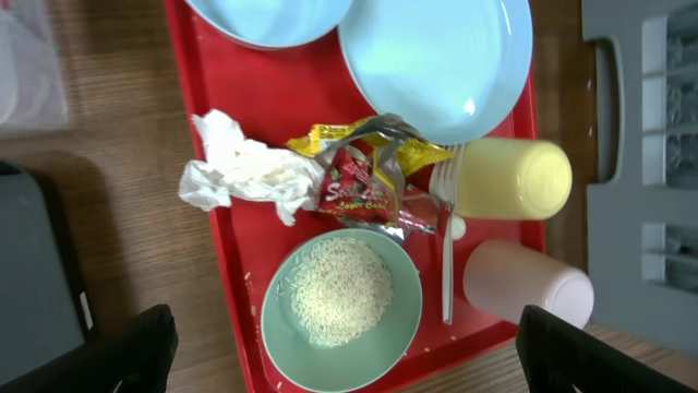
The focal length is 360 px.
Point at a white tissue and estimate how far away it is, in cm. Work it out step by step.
Pixel: (248, 170)
Opposite edges: (207, 159), (320, 182)
Span in pixels = √((320 - 207)² + (182 - 159)²) = 115 px
True span ≈ 7.3 cm
Depth = focal length · true span / span in pixels = 360 · 7.3 / 115 = 22.9 cm
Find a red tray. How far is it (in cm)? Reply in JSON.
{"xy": [285, 91], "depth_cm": 26.6}
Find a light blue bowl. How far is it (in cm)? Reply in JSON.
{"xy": [437, 52], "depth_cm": 30.4}
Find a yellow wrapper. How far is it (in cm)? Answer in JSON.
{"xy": [418, 154], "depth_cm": 26.6}
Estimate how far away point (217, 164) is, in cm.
22.3
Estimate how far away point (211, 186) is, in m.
0.220
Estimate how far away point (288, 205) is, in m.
0.229
